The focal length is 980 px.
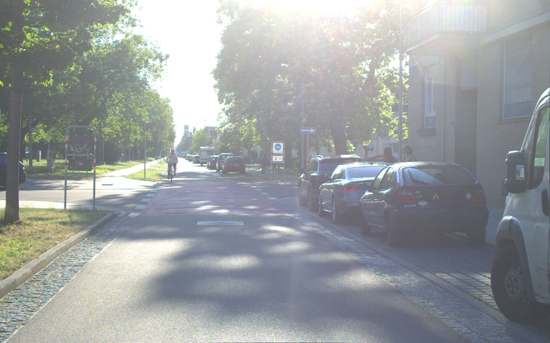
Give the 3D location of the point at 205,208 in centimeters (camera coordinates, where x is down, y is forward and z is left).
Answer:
(111, 2707, 187)

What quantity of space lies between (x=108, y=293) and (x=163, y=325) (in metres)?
2.22

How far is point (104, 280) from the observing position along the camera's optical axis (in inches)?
454

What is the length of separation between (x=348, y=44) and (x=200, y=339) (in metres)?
48.5

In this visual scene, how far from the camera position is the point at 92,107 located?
190 feet

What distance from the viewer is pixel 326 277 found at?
12.3m

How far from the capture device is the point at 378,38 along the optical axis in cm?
5493

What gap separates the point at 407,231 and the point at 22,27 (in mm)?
7737

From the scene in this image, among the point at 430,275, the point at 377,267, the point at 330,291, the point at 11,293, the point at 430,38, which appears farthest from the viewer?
the point at 430,38

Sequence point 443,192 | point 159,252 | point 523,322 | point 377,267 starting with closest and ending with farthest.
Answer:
point 523,322, point 377,267, point 159,252, point 443,192

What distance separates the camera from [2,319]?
898cm

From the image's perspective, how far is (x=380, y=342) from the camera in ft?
26.5

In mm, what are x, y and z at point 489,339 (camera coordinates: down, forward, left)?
(1476, 8467, -1870)

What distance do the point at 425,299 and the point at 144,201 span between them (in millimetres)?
19893

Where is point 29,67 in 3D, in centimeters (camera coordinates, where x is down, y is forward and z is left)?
(-180, 1767, 439)

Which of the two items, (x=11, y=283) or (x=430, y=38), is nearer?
(x=11, y=283)

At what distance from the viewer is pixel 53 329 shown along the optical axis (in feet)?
27.7

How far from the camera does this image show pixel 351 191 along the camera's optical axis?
2090 centimetres

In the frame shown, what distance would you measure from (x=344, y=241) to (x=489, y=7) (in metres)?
11.7

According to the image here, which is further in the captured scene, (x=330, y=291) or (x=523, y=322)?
(x=330, y=291)

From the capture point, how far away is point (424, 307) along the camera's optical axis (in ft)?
32.9

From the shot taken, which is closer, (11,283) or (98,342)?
(98,342)

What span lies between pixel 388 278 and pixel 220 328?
445 centimetres
